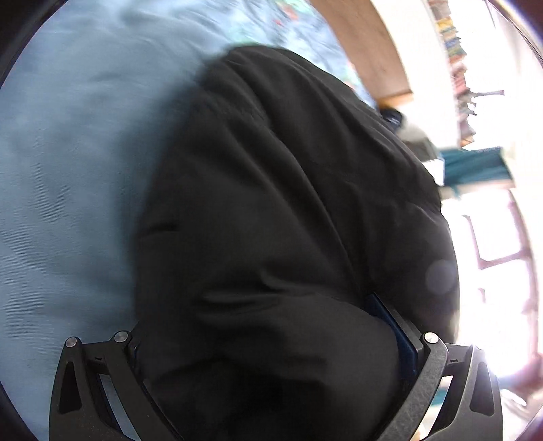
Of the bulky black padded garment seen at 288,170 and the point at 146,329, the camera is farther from the bulky black padded garment seen at 288,170.
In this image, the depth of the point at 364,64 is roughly 1005 mm.
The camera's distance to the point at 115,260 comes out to 81 mm.
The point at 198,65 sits 132 mm from the camera.
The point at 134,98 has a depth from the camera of 88 mm.
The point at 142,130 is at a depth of 95 mm.
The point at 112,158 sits 80 mm from the camera.
